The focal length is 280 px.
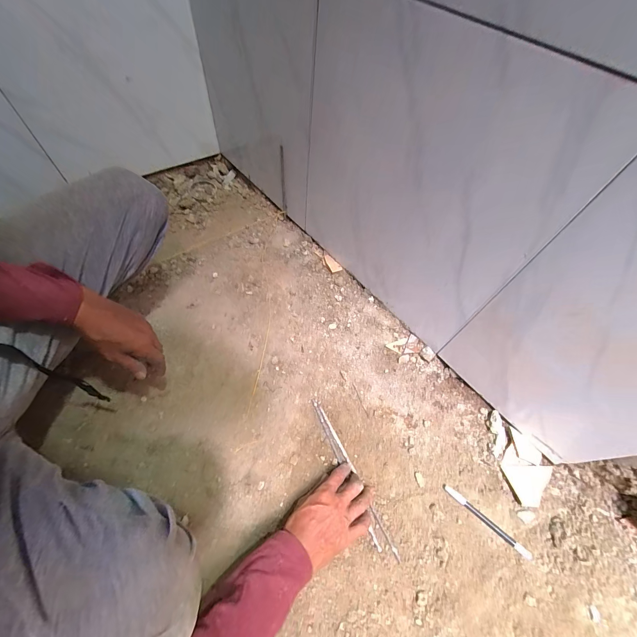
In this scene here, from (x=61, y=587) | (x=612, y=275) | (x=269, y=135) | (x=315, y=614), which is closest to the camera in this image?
(x=61, y=587)

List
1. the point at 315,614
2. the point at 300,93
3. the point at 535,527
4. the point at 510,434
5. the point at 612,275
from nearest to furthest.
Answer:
the point at 612,275 < the point at 315,614 < the point at 535,527 < the point at 510,434 < the point at 300,93

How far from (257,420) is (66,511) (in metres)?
0.340

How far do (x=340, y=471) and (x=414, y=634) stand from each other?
0.766 feet

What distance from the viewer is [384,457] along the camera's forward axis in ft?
1.769

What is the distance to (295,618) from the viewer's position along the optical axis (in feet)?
1.358

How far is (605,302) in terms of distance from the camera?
35.4 cm

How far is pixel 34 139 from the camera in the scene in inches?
29.40

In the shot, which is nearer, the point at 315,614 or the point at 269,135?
the point at 315,614

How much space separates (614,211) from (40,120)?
1.175 meters

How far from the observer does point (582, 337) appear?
15.60 inches

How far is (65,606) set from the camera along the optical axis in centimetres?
17.1

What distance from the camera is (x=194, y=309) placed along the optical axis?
2.270 feet

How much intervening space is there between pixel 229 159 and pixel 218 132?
0.083 m

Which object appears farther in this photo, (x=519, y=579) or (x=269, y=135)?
(x=269, y=135)

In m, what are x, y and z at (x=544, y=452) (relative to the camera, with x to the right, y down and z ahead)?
(0.449, 0.267, 0.555)

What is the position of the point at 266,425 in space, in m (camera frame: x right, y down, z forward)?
(-0.101, 0.210, 0.551)

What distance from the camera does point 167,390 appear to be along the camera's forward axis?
58.7cm

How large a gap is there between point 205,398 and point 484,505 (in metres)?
0.562

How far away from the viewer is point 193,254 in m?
0.808

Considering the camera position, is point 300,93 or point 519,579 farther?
point 300,93

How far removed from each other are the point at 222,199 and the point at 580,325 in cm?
99.6

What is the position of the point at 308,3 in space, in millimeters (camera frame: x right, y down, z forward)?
(-17, -523, 479)
